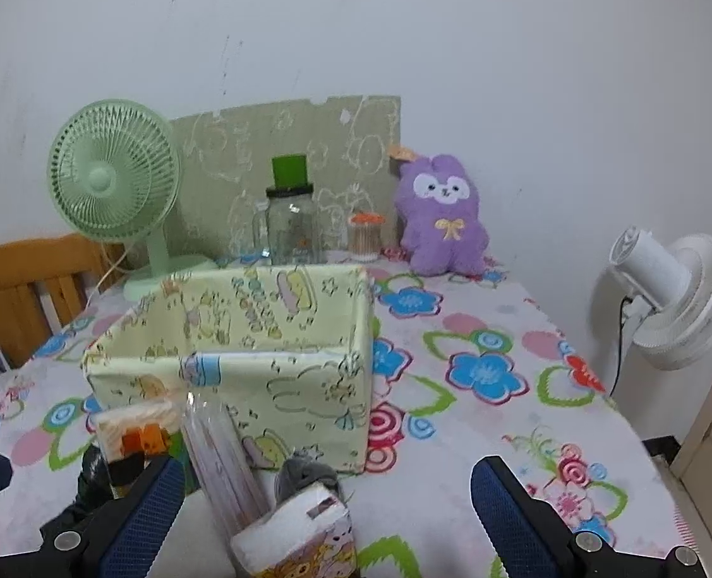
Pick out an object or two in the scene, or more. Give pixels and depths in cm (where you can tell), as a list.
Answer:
- clear pouch [220, 458]
- fabric basket [304, 388]: 21.6 cm
- leaning tissue packet [299, 559]: 12.8 cm

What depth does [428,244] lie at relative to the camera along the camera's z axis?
1.879 feet

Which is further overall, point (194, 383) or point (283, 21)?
point (283, 21)

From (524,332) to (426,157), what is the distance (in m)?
0.369

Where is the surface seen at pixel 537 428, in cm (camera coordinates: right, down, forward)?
(15.1, 10.8, 28.0)

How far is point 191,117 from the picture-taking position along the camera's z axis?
620 millimetres

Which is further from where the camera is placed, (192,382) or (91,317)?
(91,317)

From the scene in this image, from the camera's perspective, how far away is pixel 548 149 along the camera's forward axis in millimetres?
650

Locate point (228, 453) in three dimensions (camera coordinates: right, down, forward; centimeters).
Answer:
(-7.0, 8.9, 19.1)

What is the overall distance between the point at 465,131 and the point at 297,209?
0.339 m

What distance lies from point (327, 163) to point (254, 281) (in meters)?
0.387

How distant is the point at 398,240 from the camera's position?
0.722 m

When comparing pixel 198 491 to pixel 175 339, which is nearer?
pixel 198 491

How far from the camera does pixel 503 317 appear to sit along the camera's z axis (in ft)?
1.502

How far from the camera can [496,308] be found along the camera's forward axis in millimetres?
482

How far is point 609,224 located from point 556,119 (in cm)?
25.1

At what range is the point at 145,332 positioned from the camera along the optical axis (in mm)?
296

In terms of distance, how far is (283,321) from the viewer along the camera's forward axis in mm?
360
